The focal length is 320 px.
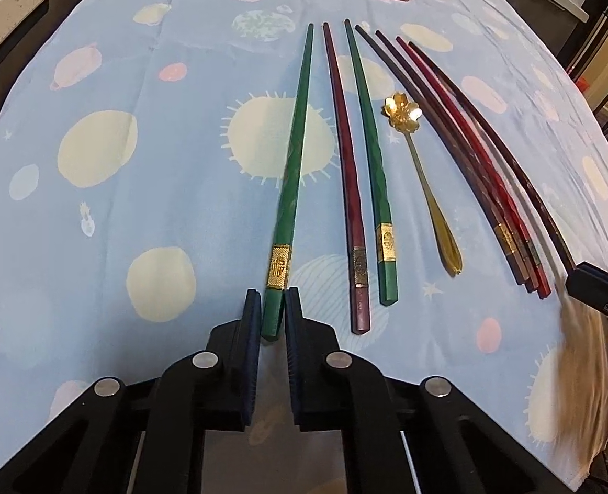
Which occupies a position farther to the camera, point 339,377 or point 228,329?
point 228,329

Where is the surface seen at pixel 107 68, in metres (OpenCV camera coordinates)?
(-0.138, -0.124, 0.170)

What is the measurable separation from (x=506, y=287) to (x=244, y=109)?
0.186 metres

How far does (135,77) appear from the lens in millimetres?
170

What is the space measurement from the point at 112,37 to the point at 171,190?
0.164 meters

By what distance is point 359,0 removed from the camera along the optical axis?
256mm

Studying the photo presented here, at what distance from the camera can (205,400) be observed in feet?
0.230

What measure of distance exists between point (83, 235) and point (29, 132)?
9.9 centimetres

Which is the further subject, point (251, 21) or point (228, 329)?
point (251, 21)

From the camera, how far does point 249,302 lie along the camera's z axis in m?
0.115

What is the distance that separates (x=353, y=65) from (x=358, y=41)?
4.0cm

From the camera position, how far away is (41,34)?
0.194 meters

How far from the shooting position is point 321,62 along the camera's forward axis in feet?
0.661

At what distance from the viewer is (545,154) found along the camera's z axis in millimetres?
217

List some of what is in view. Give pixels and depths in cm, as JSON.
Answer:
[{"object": "gold flower spoon", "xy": [422, 188], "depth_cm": 17.5}, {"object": "blue spotted cloth", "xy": [61, 240], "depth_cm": 12.7}, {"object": "green chopstick", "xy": [375, 167], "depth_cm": 17.0}]

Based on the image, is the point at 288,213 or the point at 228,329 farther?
the point at 288,213

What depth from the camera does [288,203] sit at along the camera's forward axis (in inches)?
6.12

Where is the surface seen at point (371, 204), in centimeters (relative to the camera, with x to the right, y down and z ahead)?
(3.6, -2.1, 16.5)
